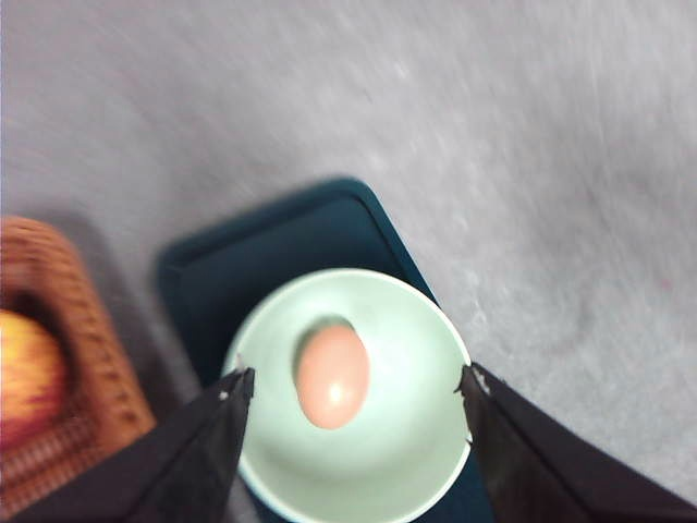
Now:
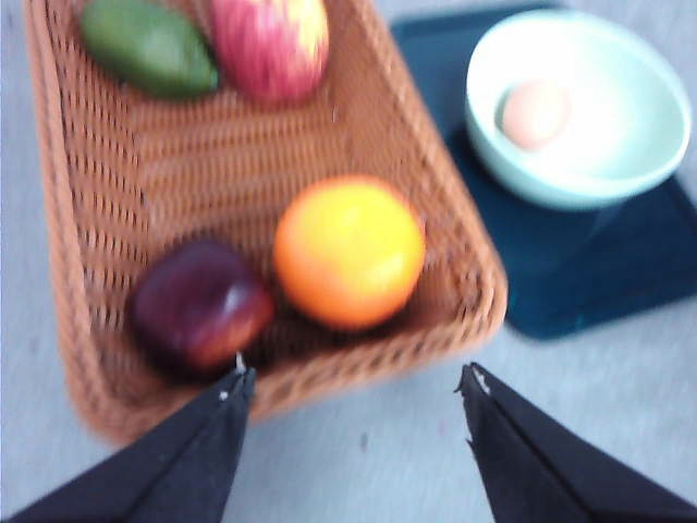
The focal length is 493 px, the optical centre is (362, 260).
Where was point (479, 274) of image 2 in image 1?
out of view
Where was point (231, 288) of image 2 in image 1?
out of view
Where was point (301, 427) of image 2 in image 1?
out of view
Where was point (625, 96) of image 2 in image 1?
[421, 333]
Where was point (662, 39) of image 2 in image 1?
[477, 200]
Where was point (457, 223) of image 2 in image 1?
out of view
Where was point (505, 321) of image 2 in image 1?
out of view
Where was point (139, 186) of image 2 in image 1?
out of view
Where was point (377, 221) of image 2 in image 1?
out of view
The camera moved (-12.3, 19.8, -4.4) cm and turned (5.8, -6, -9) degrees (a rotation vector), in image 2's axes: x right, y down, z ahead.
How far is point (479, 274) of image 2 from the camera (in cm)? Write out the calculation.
Match in image 1: out of view, so can't triangulate
Depth ≈ 24.1 cm
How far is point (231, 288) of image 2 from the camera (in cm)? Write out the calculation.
Match in image 1: out of view, so can't triangulate
Depth ≈ 21.8 cm
